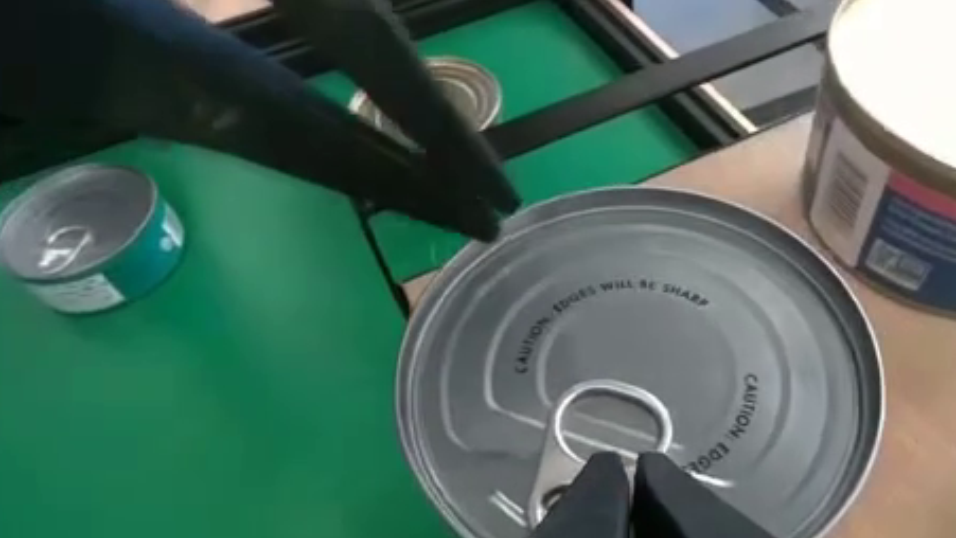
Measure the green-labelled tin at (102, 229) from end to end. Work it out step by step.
True span ≈ 7.9 cm
Opposite edges: (23, 282), (157, 193)
Span in the image = √((157 - 23)² + (282 - 193)²) = 161 px
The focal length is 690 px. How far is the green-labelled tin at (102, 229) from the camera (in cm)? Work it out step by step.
Depth = focal length · true span / span in the image = 690 · 7.9 / 161 = 33.9 cm
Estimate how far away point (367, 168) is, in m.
0.10
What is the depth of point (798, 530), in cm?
10.8
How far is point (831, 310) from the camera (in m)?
0.13
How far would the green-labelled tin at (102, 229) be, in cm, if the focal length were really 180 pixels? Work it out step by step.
Depth = focal length · true span / span in the image = 180 · 7.9 / 161 = 8.8 cm
